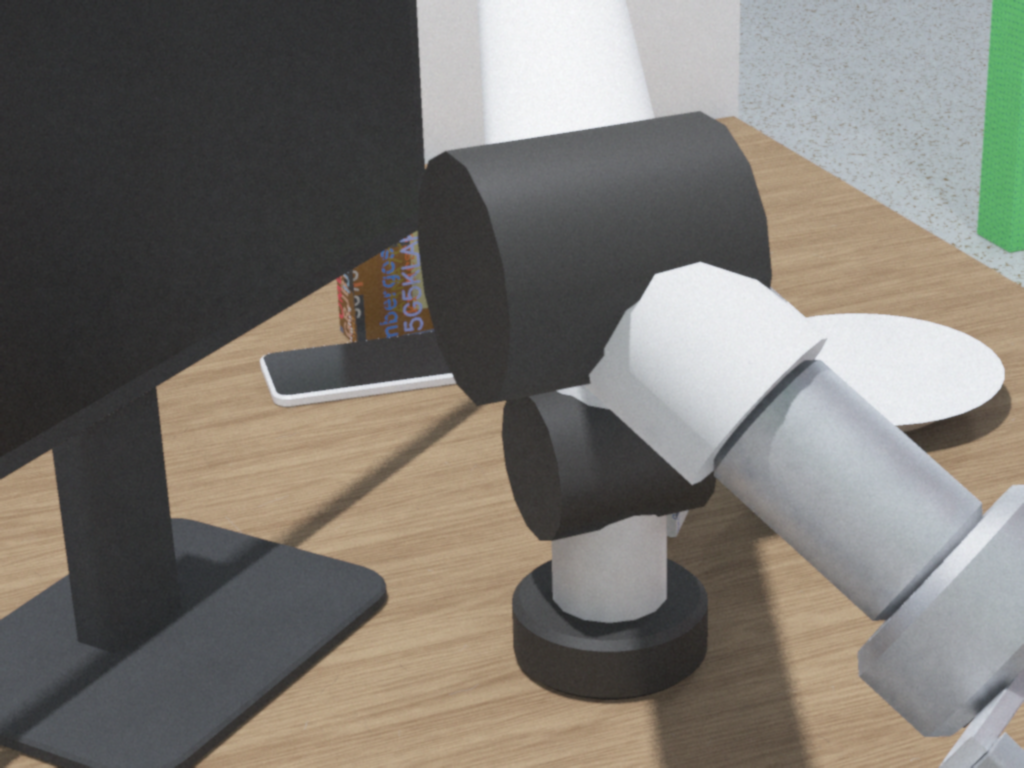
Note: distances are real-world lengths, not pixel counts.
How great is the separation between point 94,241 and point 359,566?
0.865ft

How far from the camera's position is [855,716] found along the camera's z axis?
104.3 cm

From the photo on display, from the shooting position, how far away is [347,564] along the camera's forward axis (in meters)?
1.18

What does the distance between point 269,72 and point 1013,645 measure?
636mm

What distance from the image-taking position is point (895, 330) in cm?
142.7

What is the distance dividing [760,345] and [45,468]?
0.80 metres

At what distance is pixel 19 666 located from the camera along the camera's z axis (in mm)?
1090

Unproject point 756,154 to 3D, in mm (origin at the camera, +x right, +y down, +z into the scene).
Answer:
(211, -198, 1825)

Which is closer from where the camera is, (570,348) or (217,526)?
(570,348)

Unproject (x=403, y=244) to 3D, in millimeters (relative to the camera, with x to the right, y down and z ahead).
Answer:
(-75, -96, 1452)

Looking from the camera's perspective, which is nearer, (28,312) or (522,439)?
(28,312)

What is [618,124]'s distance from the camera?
2.095ft

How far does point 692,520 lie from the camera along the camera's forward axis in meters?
1.23

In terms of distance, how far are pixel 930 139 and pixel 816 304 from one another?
8.083 ft

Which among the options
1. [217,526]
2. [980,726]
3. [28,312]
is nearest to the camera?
[980,726]

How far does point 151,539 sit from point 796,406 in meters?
0.57

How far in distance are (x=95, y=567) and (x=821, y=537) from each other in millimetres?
564

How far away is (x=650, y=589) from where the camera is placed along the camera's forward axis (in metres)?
1.06

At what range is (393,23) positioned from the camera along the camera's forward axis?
119.8cm

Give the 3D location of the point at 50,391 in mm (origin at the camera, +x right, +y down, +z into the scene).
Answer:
(-219, 4, 1000)

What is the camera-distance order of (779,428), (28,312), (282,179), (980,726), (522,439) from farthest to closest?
(282,179) → (522,439) → (28,312) → (779,428) → (980,726)

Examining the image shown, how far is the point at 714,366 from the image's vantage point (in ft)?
1.98

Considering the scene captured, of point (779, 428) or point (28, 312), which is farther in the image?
point (28, 312)
